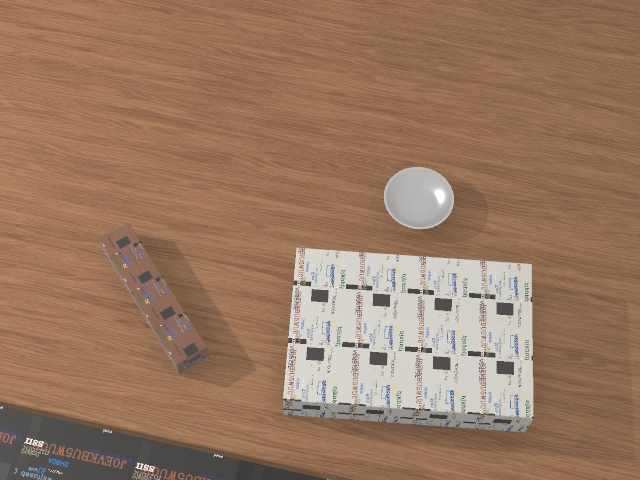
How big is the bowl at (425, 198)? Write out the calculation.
Actual size ≈ 9.3 cm
Edges: (384, 198), (453, 198)
Size in pixels = 453 - 384 = 69 px
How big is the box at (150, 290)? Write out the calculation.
Actual size ≈ 20.9 cm
Edges: (114, 231), (195, 364)
Size in pixels = √((195 - 114)² + (364 - 231)²) = 156 px
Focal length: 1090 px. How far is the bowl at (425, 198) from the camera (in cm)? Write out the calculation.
Distance from the camera = focal length × actual size / size in pixels = 1090 × 9.3 / 69 = 146.9 cm
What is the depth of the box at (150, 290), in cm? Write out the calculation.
Distance from the camera = focal length × actual size / size in pixels = 1090 × 20.9 / 156 = 146.0 cm
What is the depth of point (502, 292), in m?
1.367
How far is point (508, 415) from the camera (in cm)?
129.8
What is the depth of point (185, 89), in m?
1.564
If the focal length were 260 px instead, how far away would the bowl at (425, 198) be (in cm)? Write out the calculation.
Distance from the camera = focal length × actual size / size in pixels = 260 × 9.3 / 69 = 35.0 cm
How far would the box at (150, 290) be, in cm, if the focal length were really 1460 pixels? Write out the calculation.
Distance from the camera = focal length × actual size / size in pixels = 1460 × 20.9 / 156 = 195.6 cm
